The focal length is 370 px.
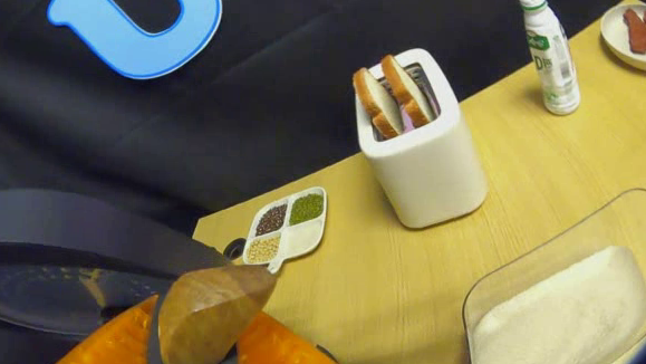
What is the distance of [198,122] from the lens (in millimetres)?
679

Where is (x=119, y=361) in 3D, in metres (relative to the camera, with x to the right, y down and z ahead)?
(-0.052, 0.063, 0.081)

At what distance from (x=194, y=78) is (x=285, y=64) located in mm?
178

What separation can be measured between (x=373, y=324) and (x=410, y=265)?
10.1 centimetres

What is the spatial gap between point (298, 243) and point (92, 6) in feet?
2.042

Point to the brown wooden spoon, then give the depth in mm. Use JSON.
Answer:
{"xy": [208, 317], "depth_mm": 84}

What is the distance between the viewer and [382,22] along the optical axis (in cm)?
61.9

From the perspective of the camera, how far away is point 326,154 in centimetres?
77.0

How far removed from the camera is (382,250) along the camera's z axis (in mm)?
517

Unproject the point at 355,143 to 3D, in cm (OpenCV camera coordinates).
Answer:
(7.1, -8.9, 76.5)

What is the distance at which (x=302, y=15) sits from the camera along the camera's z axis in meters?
0.589

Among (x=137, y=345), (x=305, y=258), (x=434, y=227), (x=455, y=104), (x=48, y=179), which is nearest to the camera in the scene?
(x=137, y=345)

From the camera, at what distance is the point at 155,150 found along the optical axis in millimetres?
681

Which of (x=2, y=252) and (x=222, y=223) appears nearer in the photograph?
(x=2, y=252)

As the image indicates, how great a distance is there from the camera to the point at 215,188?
30.19 inches

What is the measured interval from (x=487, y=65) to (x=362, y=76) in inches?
16.06

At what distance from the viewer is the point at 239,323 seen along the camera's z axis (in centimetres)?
9.0

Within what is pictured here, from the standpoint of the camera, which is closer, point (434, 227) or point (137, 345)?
point (137, 345)
